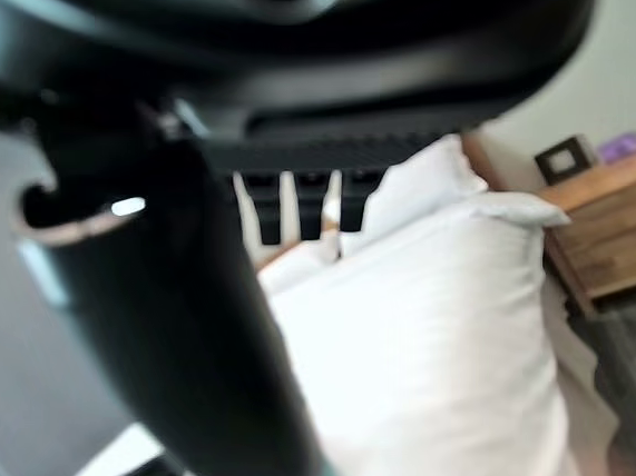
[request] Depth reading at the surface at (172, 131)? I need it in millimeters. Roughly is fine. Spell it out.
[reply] sixty-one millimetres
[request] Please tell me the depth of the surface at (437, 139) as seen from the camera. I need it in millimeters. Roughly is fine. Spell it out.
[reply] seventy millimetres
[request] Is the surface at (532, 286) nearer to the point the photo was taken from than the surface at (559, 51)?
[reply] no
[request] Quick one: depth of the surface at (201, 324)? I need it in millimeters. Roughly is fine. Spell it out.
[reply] sixty-eight millimetres
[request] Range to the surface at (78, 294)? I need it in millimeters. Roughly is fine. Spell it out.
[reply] fifty-nine millimetres
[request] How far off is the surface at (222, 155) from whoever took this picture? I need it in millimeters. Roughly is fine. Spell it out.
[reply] seventy-three millimetres
